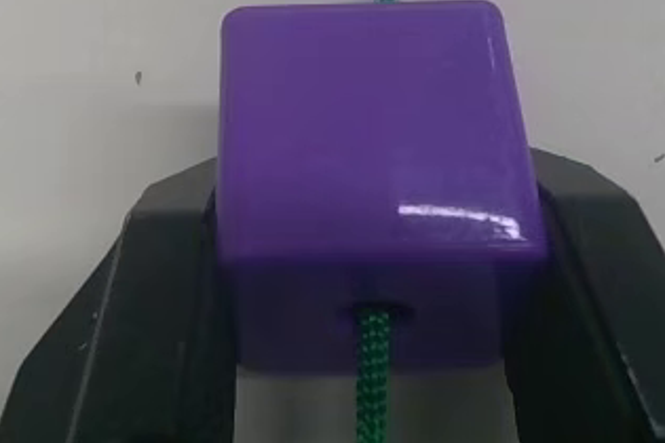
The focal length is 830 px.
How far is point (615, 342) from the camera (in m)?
0.062
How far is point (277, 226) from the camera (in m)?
0.074
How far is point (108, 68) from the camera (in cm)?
12.9
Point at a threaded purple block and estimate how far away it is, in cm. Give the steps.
Location: (374, 180)
Edges: (215, 192), (534, 184)
Apparent size = √((534 − 215)² + (192 − 184)²) = 319 px
Physical size ≈ 2.9 cm
Distance = focal length × physical size / apparent size = 830 × 2.9 / 319 = 7.5 cm
